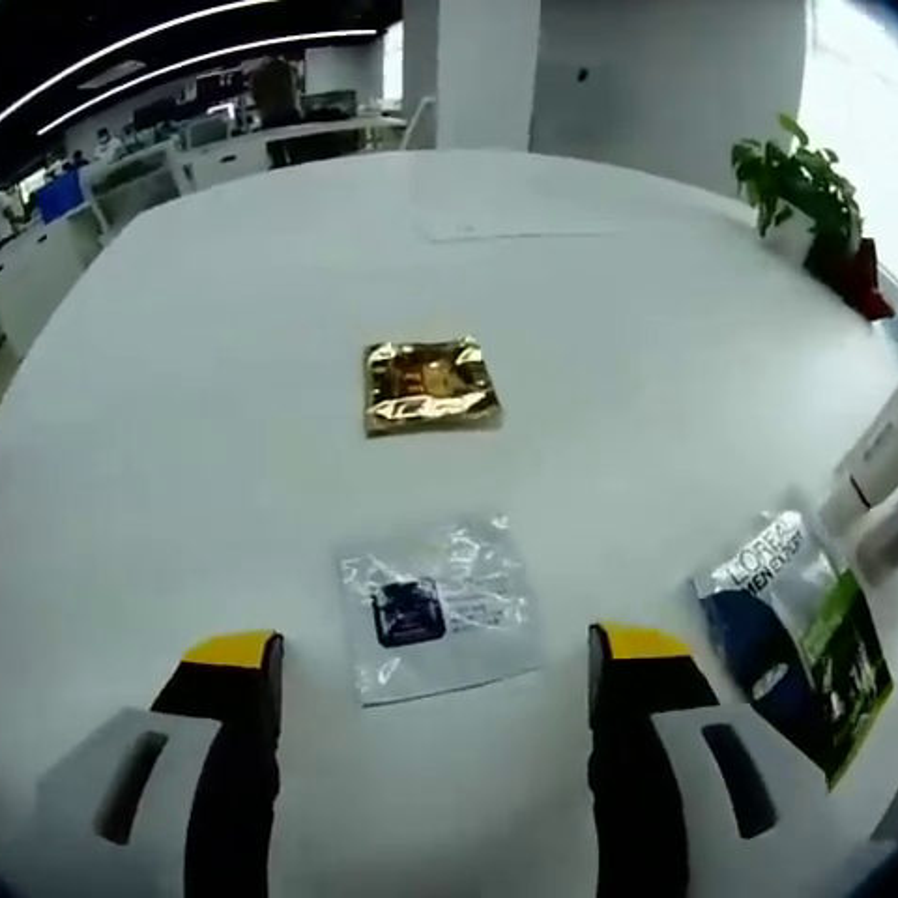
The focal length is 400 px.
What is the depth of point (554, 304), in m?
0.26
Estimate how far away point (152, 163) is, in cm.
94.8
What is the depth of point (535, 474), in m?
0.17
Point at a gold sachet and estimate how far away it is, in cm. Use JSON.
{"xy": [423, 384], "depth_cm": 19.9}
